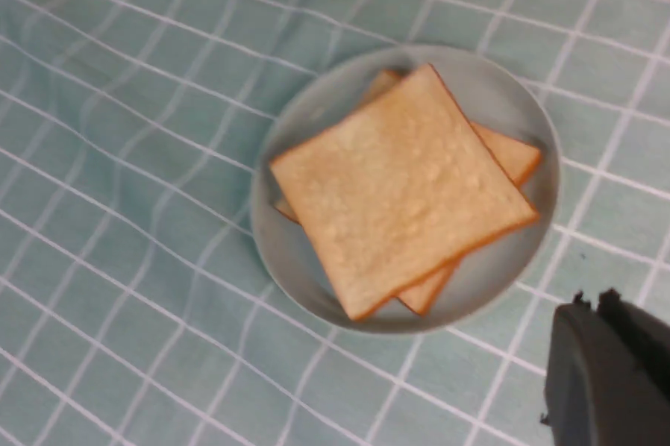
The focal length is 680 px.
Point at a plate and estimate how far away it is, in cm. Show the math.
Location: (498, 104)
Endpoints: (251, 189), (558, 189)
Size in the image = 558 − 251 = 307 px
Actual size ≈ 18.7 cm
Depth = focal length × actual size ÷ size in the image = 680 × 18.7 ÷ 307 = 41.4 cm
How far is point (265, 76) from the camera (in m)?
0.485
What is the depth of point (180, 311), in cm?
44.8
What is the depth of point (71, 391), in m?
0.455
